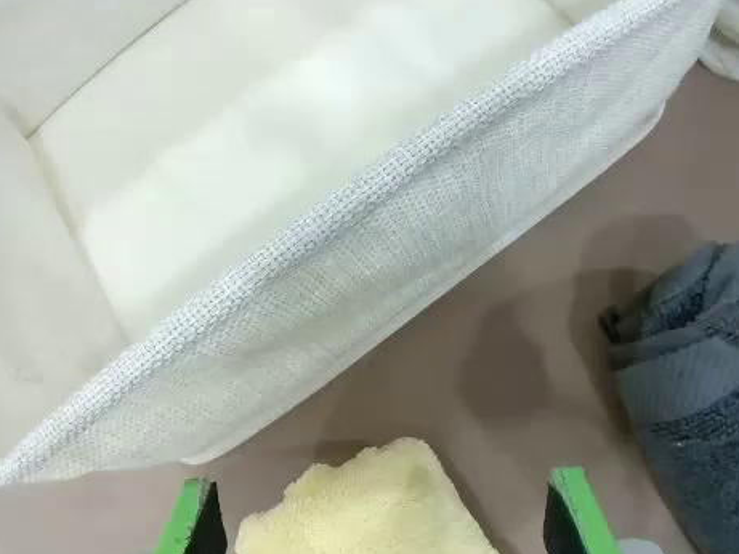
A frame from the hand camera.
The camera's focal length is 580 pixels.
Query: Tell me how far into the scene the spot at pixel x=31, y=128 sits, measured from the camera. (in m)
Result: Roughly 0.285 m.
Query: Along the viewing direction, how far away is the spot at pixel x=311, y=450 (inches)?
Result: It's roughly 9.4 in from the lens.
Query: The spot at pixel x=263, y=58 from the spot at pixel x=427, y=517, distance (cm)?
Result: I'd say 22.6 cm.
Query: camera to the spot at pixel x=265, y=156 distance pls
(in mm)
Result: 265 mm.
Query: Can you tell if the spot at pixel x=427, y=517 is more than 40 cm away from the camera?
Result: Nope.
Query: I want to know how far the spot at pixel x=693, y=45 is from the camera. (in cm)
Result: About 16.1 cm.
